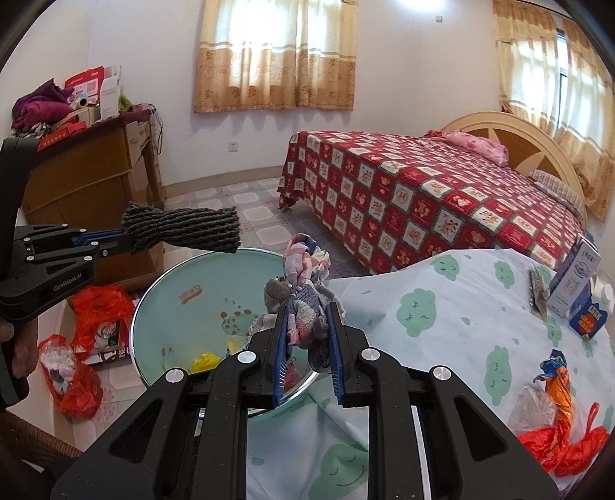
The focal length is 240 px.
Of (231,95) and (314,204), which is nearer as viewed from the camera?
(314,204)

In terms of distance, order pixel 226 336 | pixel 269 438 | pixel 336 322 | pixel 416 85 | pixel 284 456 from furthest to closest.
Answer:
pixel 416 85
pixel 226 336
pixel 269 438
pixel 284 456
pixel 336 322

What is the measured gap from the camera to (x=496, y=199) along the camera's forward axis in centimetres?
55.5

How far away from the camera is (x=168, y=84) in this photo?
127.9 cm

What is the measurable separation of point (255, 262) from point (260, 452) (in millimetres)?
233

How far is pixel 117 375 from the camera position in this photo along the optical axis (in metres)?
0.600

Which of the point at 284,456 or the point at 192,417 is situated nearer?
the point at 192,417

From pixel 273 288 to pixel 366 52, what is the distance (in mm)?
2774

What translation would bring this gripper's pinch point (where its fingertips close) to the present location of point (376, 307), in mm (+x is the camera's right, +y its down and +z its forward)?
(77, 24, 118)

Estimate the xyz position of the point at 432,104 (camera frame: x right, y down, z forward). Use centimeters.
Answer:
(153.7, -177.0, 212.9)

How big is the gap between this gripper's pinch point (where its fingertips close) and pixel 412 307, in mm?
150

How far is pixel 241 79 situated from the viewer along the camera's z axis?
4.861 ft

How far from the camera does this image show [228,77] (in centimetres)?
143.3

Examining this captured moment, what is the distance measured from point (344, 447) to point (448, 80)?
3.144 meters

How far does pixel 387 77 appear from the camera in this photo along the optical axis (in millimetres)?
2044

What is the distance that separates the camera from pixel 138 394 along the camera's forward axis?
1.883 ft

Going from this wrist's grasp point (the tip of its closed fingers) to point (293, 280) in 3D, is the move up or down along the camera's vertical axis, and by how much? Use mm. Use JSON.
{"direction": "up", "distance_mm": 22}

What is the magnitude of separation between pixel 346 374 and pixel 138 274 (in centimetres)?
112.1

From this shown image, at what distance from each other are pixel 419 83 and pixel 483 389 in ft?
10.665

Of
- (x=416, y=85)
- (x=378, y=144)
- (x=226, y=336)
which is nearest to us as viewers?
(x=226, y=336)

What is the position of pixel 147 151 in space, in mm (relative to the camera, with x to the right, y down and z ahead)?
(-1042, -671, 1222)

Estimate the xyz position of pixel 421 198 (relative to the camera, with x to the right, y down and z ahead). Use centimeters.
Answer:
(35.7, -16.5, 65.3)

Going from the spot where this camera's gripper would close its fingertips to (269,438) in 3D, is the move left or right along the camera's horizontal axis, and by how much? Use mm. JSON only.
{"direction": "left", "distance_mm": 32}

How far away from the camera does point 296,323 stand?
0.345 feet

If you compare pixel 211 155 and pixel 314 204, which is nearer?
pixel 314 204

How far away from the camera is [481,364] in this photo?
0.168 metres

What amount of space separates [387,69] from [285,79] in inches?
51.54
